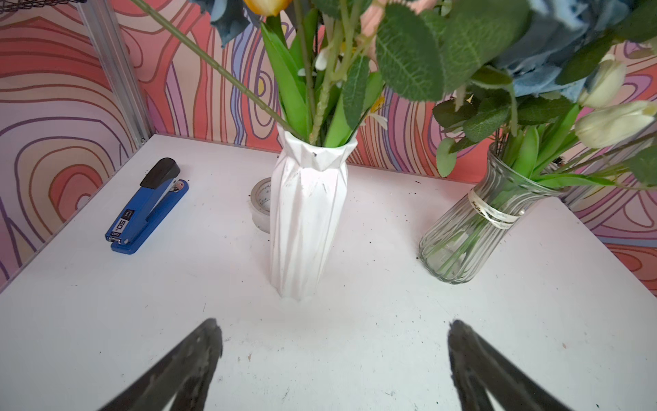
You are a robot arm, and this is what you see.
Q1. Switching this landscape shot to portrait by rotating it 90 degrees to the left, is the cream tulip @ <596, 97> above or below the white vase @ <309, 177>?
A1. above

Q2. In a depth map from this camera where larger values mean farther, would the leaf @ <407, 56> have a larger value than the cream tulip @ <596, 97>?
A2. no

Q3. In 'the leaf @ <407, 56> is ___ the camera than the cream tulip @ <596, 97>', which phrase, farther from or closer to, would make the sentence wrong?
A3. farther from

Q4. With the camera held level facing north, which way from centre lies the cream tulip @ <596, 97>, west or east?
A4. east

